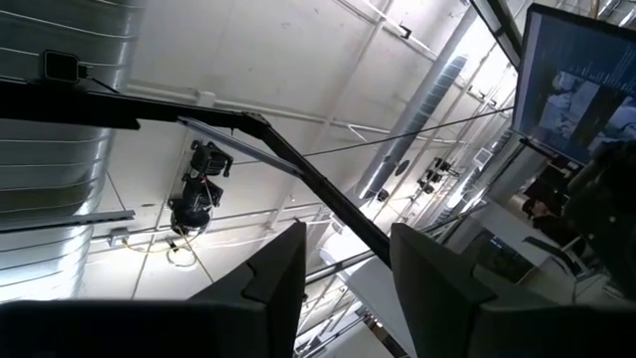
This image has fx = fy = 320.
the depth at the spot at pixel (565, 133)?
105 cm
So how far away from us is the spot at pixel (351, 128) in this picture?
357 cm
How far does the camera sit from the spot at pixel (382, 274)?
456 cm
What is the Euclidean distance between the spot at pixel (509, 188) and the spot at pixel (565, 133)?
457 cm
The spot at pixel (68, 21) closer than the spot at pixel (305, 78)? Answer yes or no.
Yes
farther from camera: the spot at pixel (509, 188) or the spot at pixel (320, 103)?
The spot at pixel (509, 188)
How long would a straight line from the spot at pixel (305, 78) to the spot at pixel (351, 128) be?
104 cm
